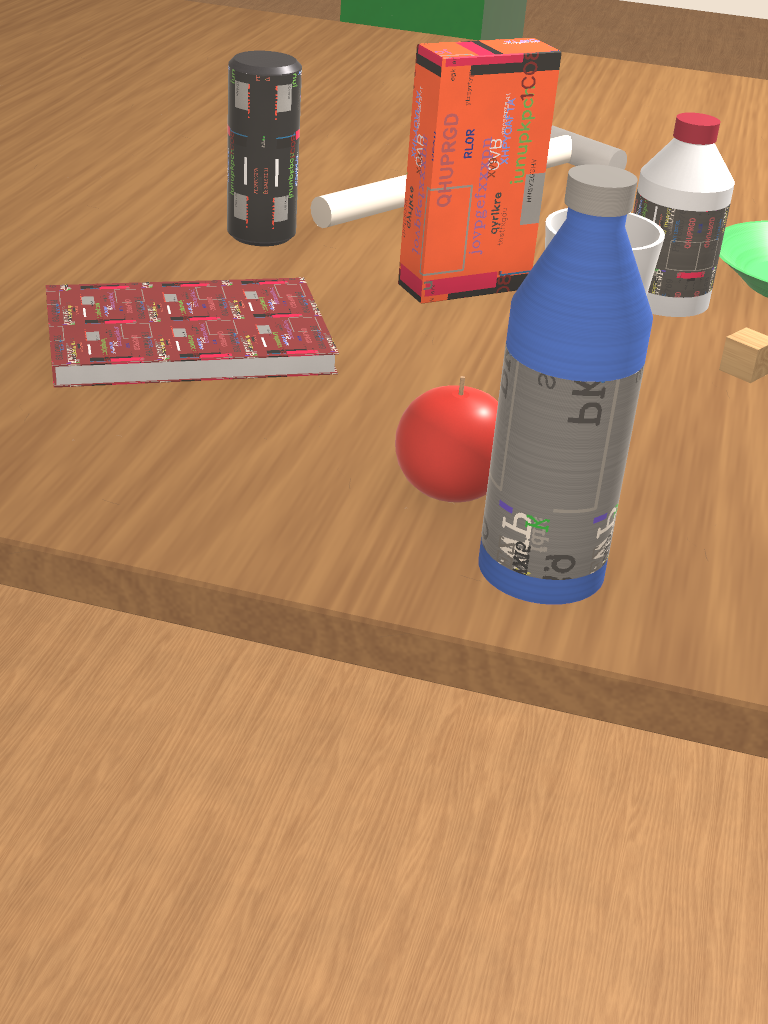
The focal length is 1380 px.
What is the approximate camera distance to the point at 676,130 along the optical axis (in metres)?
0.945

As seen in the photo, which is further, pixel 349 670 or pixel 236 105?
pixel 349 670

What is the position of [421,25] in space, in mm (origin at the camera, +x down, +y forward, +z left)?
(-1024, 2903, -79)

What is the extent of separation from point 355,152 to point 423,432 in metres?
0.602

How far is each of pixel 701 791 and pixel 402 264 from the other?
0.832 m

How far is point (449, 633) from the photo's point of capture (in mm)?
656

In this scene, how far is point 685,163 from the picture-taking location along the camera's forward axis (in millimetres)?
941

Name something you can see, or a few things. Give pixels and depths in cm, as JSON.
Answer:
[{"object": "can", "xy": [263, 147], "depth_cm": 100.2}, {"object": "book", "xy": [186, 332], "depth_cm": 87.8}]

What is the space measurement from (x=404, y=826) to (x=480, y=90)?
84.5 cm

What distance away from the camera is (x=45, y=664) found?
1.672 metres

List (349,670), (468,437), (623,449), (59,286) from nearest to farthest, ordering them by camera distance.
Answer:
1. (623,449)
2. (468,437)
3. (59,286)
4. (349,670)

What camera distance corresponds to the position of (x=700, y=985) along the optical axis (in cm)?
133.4

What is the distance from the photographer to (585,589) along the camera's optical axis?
0.684 m

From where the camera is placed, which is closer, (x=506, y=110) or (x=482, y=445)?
(x=482, y=445)

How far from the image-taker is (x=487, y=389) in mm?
873

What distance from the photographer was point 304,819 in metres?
1.484

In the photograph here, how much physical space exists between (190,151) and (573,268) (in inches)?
27.67

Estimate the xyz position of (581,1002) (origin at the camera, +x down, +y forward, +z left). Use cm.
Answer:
(46.5, 130.8, -18.7)
